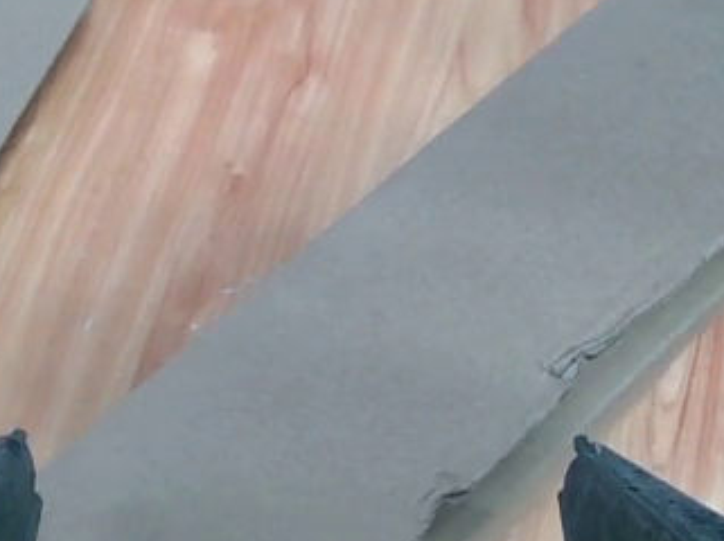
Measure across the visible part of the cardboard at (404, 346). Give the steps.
Actual size ≈ 6.2 cm
Opposite edges: (308, 249), (535, 478)
Size in the image = √((535 - 308)² + (478 - 249)²) = 322 px
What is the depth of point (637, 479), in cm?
12.6
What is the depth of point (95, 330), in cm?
37.9
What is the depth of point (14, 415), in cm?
36.8
